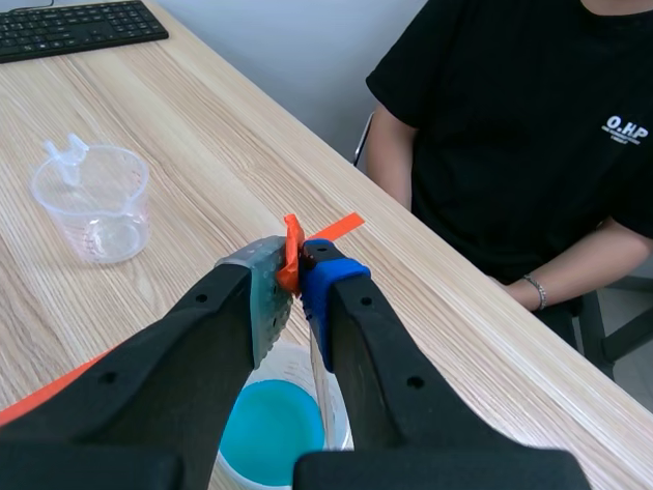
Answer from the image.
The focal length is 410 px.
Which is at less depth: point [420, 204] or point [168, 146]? Point [168, 146].
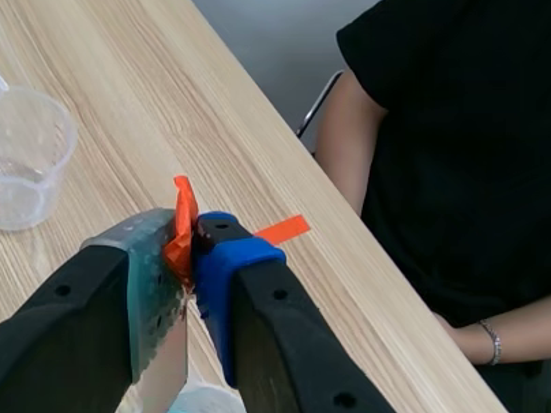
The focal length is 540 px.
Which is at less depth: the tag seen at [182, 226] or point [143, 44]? The tag seen at [182, 226].
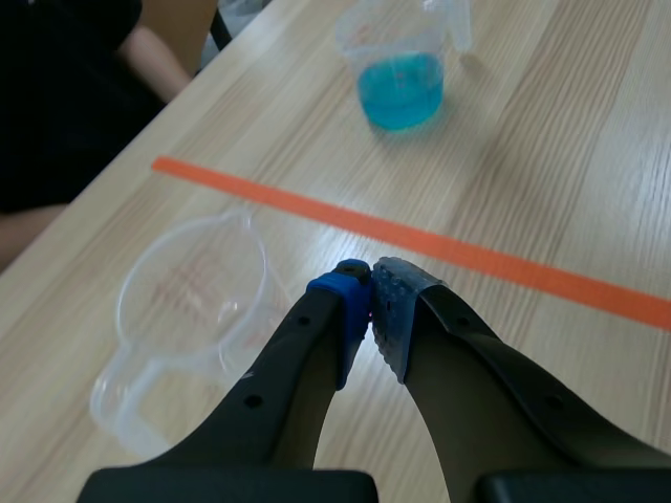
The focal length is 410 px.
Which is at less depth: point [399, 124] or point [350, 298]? Point [350, 298].
